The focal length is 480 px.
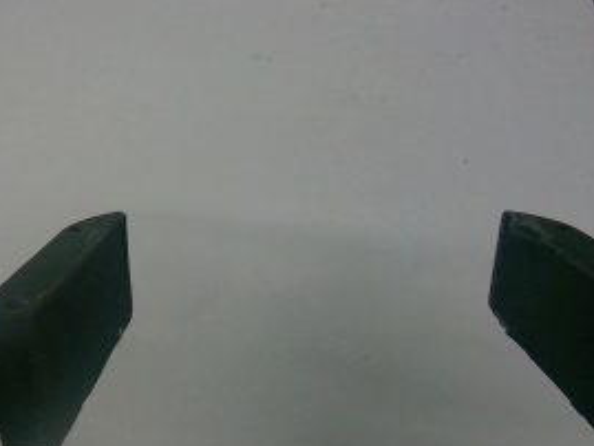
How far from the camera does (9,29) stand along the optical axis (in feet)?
0.791

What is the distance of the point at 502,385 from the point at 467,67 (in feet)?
0.476

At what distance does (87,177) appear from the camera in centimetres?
19.2

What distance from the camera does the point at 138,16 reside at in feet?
0.811

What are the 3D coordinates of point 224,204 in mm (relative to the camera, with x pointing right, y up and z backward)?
(-29, 7, -187)

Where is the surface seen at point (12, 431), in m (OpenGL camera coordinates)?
(-0.040, -0.029, -0.065)

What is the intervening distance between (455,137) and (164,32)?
0.501 feet

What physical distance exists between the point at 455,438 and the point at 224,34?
20.3cm

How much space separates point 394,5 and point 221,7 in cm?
9.1

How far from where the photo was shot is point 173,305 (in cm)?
16.5

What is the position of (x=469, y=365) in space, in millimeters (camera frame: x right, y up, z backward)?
(54, -45, -157)

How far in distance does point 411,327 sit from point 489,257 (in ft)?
0.134

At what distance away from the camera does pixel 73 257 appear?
7.6 cm

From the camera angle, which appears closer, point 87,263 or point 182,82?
point 87,263

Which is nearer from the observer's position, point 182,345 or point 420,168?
point 182,345

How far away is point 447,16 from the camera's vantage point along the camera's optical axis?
248 millimetres

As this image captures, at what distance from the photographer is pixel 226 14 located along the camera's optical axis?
24.8 centimetres

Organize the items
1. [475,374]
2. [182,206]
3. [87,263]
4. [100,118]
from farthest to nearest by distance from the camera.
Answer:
[100,118], [182,206], [475,374], [87,263]

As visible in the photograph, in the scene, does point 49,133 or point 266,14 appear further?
point 266,14

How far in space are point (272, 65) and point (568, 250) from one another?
17.6cm

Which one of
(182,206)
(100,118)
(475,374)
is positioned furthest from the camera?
(100,118)

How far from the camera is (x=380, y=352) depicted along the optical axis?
6.25 inches

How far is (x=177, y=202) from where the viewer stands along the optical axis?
0.614 feet
